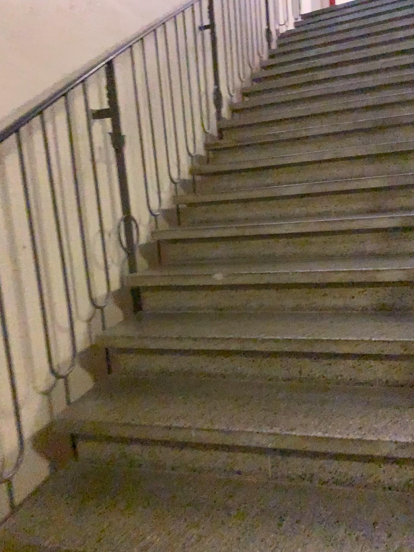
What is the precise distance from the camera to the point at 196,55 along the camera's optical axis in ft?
10.4

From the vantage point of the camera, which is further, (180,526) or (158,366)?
(158,366)

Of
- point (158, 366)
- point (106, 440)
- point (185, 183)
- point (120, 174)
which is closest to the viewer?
point (106, 440)

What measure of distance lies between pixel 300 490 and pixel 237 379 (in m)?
0.44

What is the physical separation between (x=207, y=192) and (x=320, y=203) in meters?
0.69

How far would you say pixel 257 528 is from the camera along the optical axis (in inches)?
45.3

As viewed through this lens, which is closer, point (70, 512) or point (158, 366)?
point (70, 512)

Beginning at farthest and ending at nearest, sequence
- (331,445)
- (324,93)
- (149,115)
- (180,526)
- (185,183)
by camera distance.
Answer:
(324,93)
(185,183)
(149,115)
(331,445)
(180,526)

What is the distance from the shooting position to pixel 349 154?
257 centimetres

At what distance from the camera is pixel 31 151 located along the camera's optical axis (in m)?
1.69

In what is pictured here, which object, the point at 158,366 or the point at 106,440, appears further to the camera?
the point at 158,366

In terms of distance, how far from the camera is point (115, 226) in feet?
7.36

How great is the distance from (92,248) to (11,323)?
57 centimetres

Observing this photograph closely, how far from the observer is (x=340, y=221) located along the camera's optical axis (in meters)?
2.07

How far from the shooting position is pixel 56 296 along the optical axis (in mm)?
1792

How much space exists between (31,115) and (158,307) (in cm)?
87

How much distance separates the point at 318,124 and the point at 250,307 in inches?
63.9

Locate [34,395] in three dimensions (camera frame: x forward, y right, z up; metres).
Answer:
(1.67, -0.60, -0.41)

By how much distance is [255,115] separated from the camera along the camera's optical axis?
11.2 ft

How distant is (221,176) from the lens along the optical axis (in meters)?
2.82

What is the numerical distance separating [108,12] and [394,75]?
2.10m

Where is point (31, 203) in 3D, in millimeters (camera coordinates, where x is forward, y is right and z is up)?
(1718, -629, 259)

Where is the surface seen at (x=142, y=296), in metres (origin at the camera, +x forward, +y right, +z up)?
(2.08, -0.28, -0.09)
